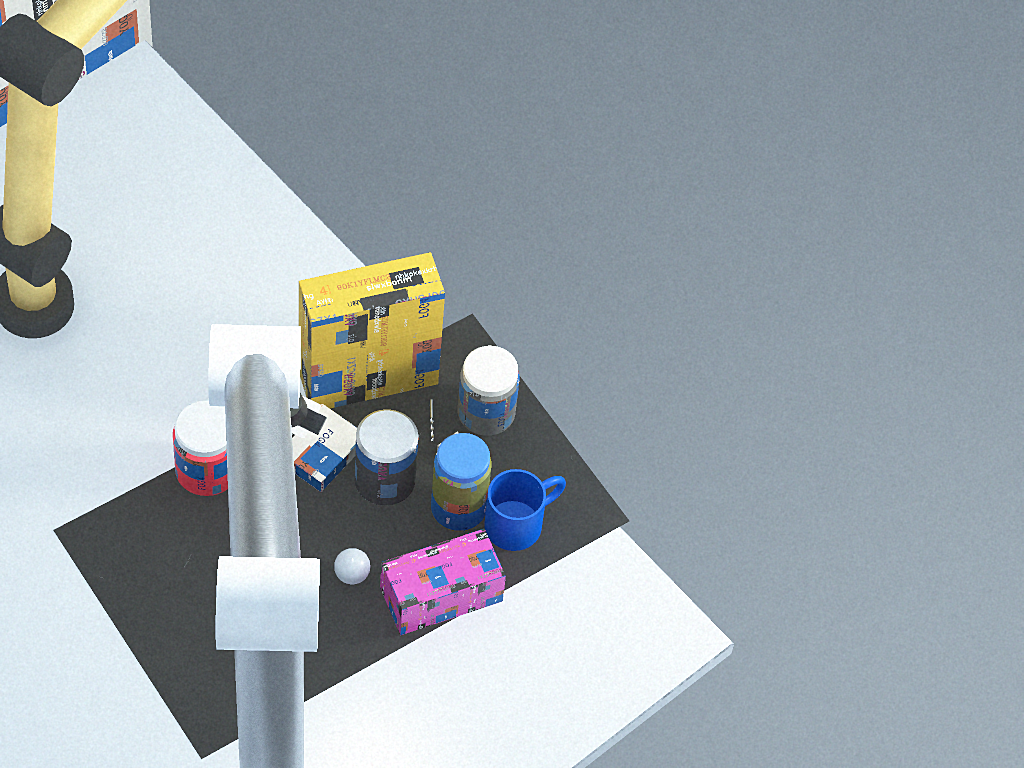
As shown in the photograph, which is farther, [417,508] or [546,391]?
[546,391]

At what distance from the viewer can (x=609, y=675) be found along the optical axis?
3.43m

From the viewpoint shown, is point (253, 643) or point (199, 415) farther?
point (199, 415)

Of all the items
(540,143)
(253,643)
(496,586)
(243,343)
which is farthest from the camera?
(540,143)

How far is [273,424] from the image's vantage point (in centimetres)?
296.0

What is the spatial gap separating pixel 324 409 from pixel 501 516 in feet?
0.91

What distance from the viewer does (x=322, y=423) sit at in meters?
3.28

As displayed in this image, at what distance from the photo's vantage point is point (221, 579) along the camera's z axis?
2.71 metres

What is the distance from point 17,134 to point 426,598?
0.71 meters

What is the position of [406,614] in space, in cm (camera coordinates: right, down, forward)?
(-12.3, 26.8, 339.4)

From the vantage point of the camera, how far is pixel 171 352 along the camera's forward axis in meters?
3.62

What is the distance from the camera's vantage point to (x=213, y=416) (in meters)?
3.46

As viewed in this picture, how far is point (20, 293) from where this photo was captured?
357.3 centimetres

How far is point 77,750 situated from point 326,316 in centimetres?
57.7

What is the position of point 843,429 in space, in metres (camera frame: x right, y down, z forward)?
(0.494, 0.068, 4.347)

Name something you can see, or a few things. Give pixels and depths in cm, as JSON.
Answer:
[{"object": "can", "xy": [386, 457], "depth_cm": 343.5}, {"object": "mug", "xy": [518, 508], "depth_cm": 353.2}]

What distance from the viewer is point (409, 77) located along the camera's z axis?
182.86 inches

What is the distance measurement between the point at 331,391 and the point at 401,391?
0.10 meters
